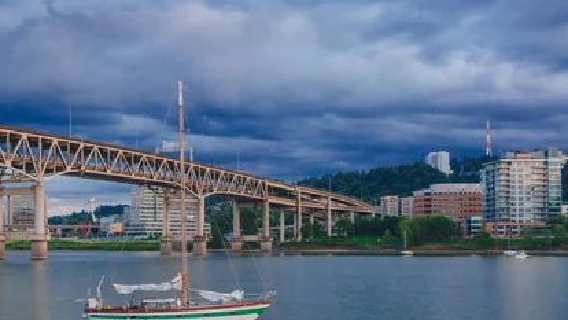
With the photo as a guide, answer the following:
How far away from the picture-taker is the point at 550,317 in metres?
64.9

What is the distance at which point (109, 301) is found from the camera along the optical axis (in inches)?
2990

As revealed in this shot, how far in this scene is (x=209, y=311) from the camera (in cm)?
5740

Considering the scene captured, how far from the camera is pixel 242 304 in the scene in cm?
5828

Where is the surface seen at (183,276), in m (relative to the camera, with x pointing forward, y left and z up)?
(60.00, 7.07, -8.20)

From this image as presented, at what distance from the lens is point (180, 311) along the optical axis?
2258 inches

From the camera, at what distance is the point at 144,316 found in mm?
57198

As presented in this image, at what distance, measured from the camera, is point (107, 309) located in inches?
2294

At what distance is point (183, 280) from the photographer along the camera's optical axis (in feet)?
197

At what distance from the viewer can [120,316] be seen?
187 feet
